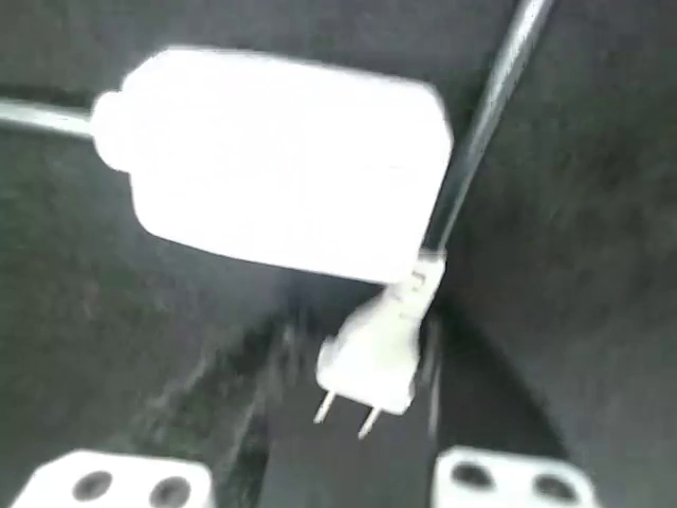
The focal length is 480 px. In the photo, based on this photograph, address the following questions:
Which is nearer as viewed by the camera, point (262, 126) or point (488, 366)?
point (262, 126)

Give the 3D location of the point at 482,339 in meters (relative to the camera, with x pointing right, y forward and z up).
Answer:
(0.033, 0.107, -0.020)

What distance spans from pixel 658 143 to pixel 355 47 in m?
0.058

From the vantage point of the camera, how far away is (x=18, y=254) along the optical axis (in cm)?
10.7

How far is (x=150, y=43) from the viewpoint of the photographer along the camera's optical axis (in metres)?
0.079

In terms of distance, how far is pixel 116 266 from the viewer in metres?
0.108

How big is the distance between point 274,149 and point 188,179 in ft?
0.050

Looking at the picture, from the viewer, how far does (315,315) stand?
0.115 meters

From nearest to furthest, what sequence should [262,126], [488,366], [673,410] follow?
[262,126]
[488,366]
[673,410]

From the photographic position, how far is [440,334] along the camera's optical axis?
0.106m

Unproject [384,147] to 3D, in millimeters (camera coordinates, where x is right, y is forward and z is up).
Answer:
(8, 72, 15)

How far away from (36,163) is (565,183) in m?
0.102

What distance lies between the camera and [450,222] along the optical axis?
9.9cm

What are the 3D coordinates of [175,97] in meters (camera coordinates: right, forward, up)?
(-0.024, 0.072, 0.022)

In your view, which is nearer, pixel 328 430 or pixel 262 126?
pixel 262 126

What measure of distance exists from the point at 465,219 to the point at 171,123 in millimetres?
59

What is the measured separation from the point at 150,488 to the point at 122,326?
5.4 centimetres

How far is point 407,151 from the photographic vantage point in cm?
7.2

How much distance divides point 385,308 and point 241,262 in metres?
0.033

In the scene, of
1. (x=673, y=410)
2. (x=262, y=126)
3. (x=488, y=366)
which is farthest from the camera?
(x=673, y=410)

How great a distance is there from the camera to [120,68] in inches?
3.22

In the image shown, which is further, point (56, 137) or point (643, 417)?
point (643, 417)

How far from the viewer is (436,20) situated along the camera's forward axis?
0.251 ft
